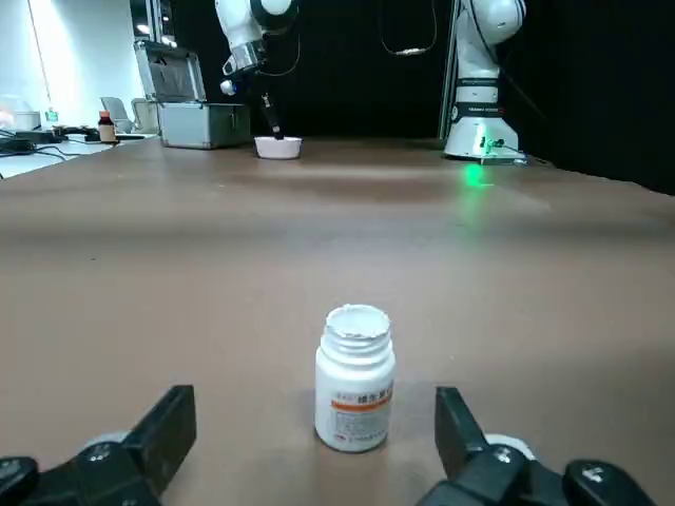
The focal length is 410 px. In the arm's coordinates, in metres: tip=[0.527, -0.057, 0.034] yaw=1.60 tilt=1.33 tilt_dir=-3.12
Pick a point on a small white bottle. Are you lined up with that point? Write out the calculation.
Small white bottle: at (354, 353)
Spot straight below the gripper: (318, 461)
Error right in the picture ≈ 0.014 m
Error up in the picture ≈ 0.010 m
Picture right, in the arm's axes = (cos(yaw), sin(yaw)) = (cos(1.60), sin(1.60)) = (-0.029, 1.000)
Picture up, in the arm's axes = (-sin(yaw), cos(yaw)) = (-1.000, -0.029)
Move = error right × picture right + error up × picture up = 0.014 × (-0.029, 1.000) + 0.010 × (-1.000, -0.029) = (-0.010, 0.014) m
Goal = tip + move = (0.527, -0.057) + (-0.010, 0.014) = (0.517, -0.043) m
Distance to move = √((-0.010)² + 0.014²) = 0.017 m
Lined up (within 0.02 m)? 0.017 < 0.02, so yes
